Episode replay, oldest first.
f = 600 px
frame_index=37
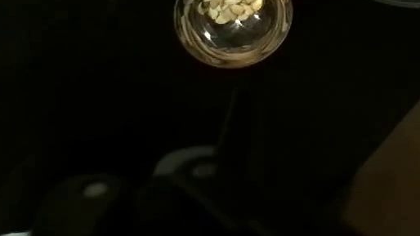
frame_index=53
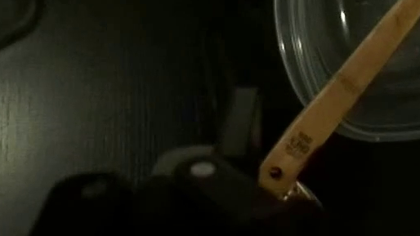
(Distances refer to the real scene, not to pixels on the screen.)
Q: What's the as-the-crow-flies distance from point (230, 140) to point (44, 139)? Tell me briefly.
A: Roughly 360mm in a straight line.
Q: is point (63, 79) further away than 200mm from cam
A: Yes.
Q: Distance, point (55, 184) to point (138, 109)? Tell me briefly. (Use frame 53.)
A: It comes to 87mm.
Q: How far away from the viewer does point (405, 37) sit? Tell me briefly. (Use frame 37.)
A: 728mm from the camera.
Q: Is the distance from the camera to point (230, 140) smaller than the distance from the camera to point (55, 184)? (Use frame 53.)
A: Yes.
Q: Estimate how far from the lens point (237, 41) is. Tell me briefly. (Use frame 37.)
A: Point (237, 41) sits about 659mm away.
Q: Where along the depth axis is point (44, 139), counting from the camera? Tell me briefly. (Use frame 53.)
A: Maybe 471mm.
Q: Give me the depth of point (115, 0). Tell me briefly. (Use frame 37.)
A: Close to 658mm.
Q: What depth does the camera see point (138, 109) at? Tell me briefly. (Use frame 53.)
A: Roughly 460mm.
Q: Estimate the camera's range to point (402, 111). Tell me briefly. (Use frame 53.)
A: It's 381mm away.
